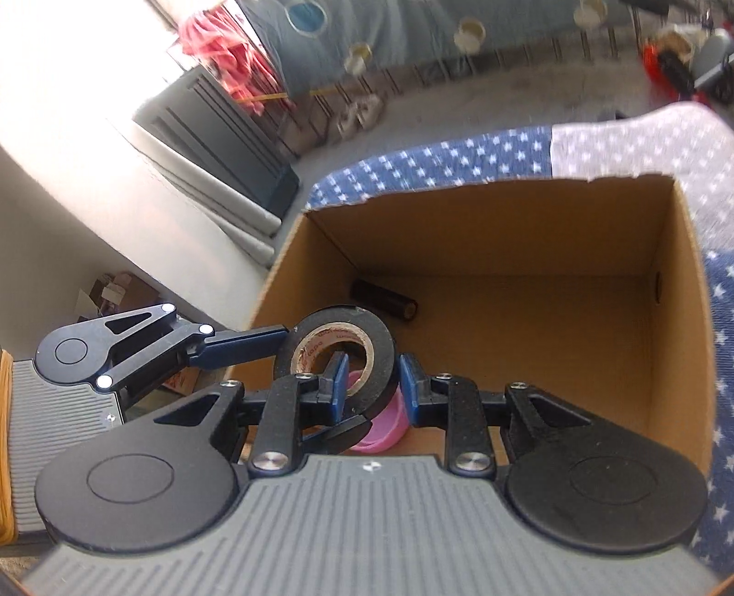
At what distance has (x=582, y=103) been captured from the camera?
106.8 centimetres

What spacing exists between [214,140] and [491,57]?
136.4 cm

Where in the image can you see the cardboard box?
(688, 293)

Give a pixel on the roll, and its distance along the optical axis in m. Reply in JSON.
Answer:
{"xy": [385, 357], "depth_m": 0.139}

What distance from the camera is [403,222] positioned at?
0.297 metres

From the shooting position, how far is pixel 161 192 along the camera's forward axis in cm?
98.2

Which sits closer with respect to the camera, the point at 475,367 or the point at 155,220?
the point at 475,367

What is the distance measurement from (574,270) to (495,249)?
3.04 inches

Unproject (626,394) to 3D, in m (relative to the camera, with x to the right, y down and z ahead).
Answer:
(0.203, 0.091, 0.205)

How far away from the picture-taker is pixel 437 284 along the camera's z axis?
351 millimetres

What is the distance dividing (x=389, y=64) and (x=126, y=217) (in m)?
1.430

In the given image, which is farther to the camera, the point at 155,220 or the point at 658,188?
the point at 155,220

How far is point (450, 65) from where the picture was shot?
1495 millimetres

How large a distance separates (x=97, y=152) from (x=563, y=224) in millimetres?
1194

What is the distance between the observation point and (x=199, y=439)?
0.060 meters

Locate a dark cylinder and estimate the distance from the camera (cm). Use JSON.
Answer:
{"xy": [385, 305], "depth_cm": 35.9}

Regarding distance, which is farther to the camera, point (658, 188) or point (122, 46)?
point (122, 46)

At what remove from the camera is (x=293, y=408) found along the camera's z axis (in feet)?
0.256

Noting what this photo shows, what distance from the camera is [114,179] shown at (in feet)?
2.713

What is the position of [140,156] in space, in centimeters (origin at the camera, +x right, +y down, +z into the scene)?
(-77.5, -41.5, 90.9)

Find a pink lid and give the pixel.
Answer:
(385, 422)
